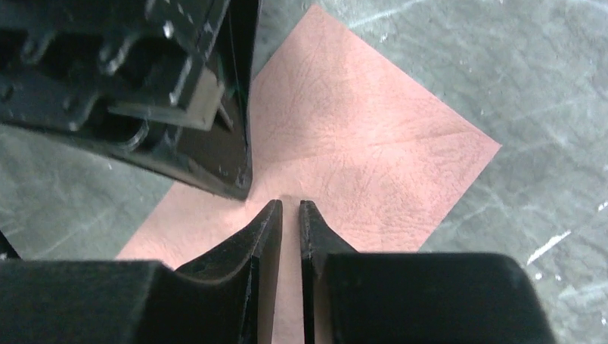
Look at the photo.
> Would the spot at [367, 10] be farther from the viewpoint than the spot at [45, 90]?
Yes
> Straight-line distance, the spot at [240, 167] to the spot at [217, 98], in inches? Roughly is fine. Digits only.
3
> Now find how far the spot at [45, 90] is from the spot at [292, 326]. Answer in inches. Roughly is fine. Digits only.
5
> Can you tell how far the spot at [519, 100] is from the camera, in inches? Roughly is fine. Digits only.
6
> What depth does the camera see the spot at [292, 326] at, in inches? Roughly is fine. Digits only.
6
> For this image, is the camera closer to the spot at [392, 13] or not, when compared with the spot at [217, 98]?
No
